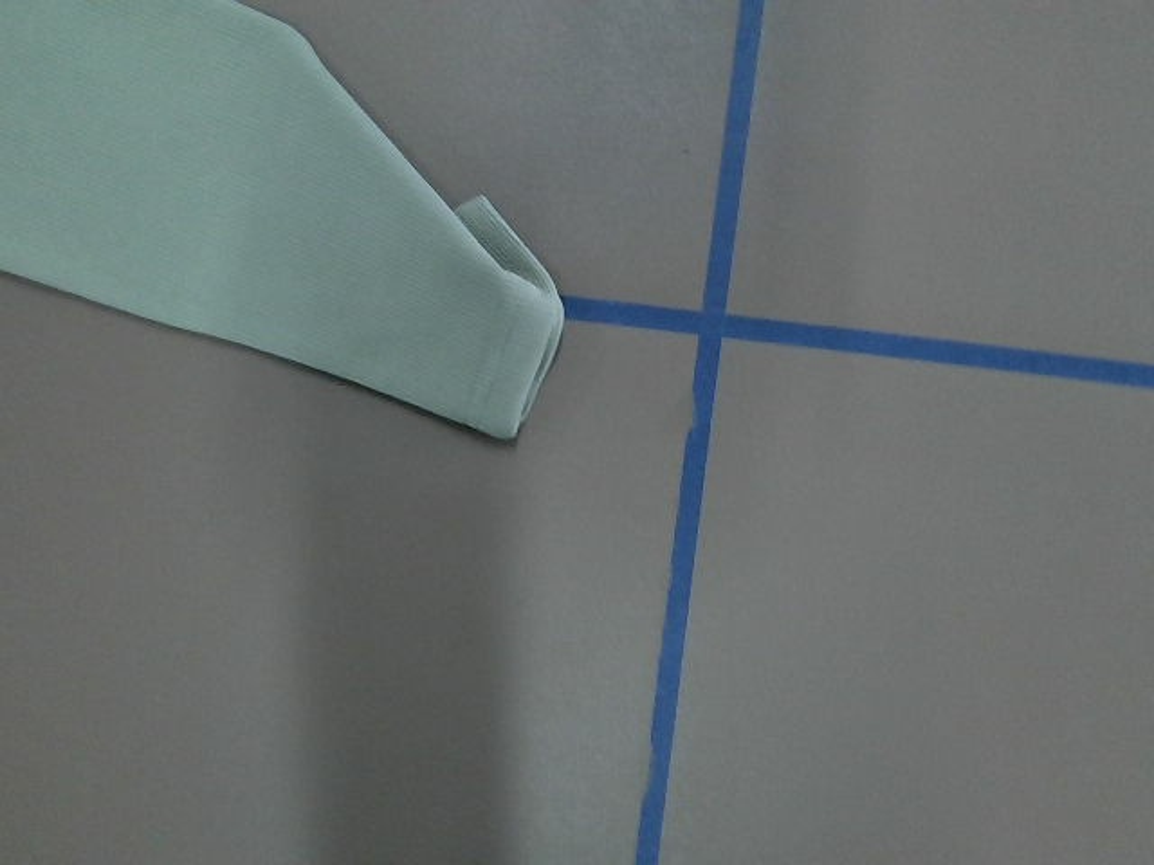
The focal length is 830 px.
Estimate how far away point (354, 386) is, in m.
0.367
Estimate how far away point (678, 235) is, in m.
0.364
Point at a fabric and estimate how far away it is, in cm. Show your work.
Location: (199, 181)
Edge pixels: (223, 338), (317, 60)
Size in the image = sqrt((317 - 223)**2 + (338 - 60)**2) = 293 px
Physical size ~ 12.6 cm
Depth = focal length * physical size / size in the image = 830 * 12.6 / 293 = 35.7 cm
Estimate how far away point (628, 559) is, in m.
0.367
